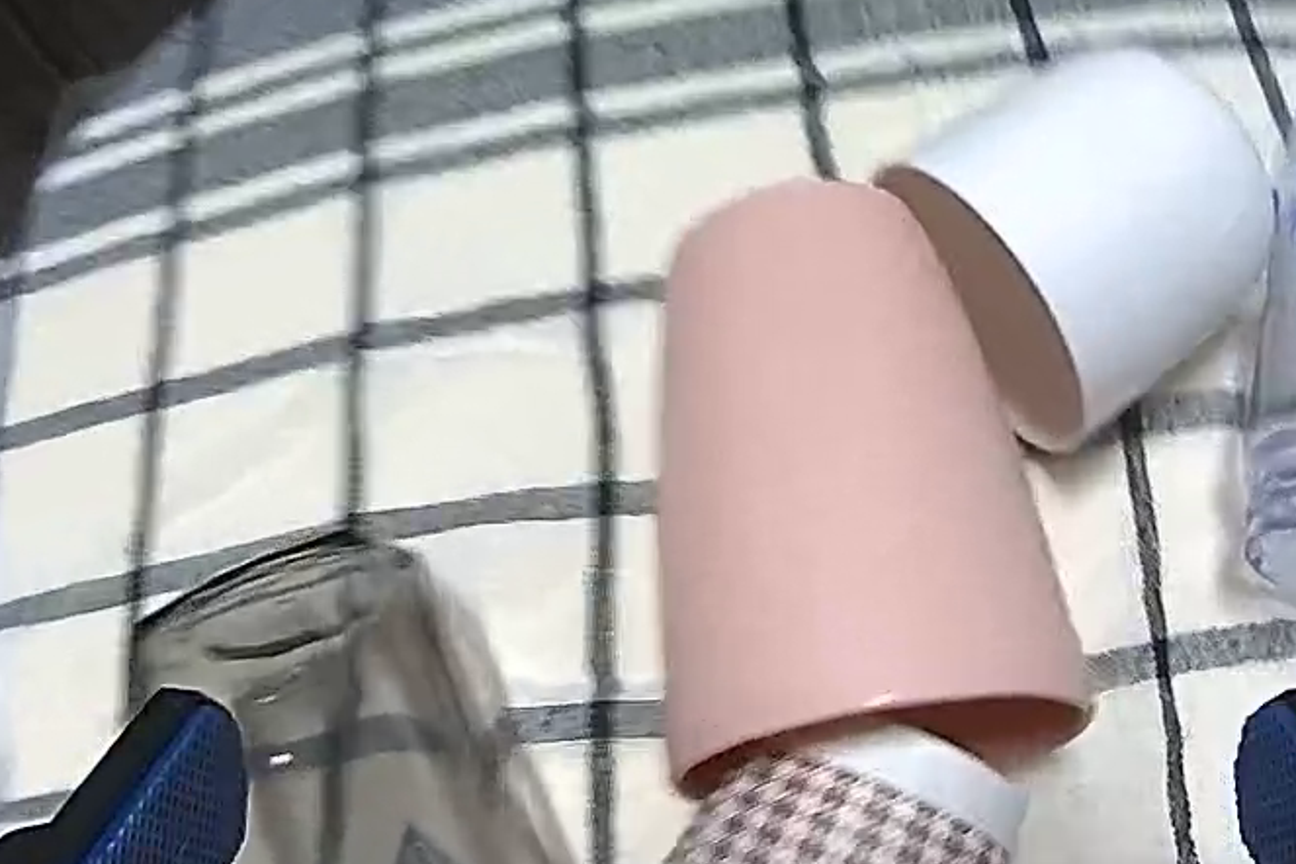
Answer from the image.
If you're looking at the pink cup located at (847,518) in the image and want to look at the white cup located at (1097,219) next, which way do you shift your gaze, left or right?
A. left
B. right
B. right
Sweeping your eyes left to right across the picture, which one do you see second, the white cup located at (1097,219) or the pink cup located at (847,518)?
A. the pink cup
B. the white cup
B. the white cup
